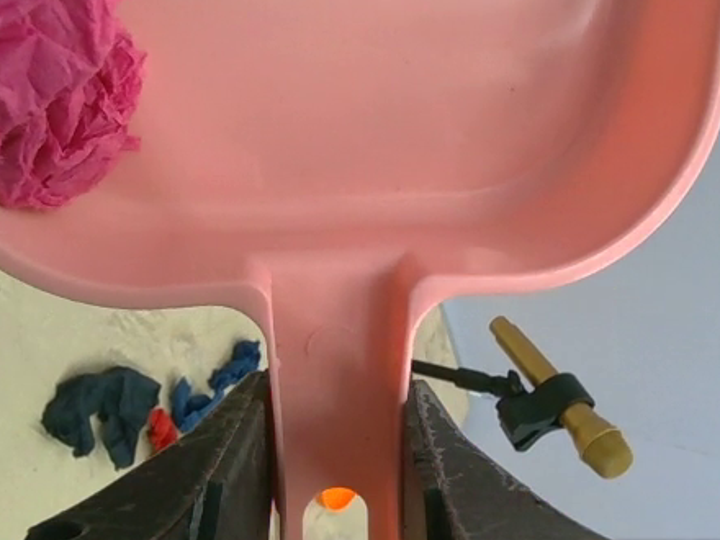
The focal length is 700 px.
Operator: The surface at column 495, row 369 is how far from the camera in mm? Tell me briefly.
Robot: About 1134 mm.
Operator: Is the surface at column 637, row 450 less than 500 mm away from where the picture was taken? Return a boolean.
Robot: false
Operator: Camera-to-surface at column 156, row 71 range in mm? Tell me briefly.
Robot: 136 mm, roughly.
